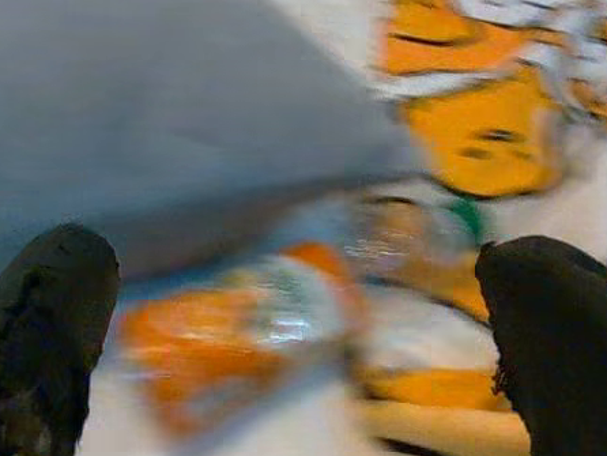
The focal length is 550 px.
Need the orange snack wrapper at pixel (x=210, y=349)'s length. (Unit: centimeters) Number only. 9.0
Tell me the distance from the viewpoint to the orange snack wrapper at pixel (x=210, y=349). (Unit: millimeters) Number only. 195
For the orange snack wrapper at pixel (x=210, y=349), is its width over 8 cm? no
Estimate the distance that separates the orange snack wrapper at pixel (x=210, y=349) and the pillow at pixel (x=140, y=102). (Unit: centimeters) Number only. 9.1
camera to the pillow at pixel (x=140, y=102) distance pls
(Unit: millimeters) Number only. 198
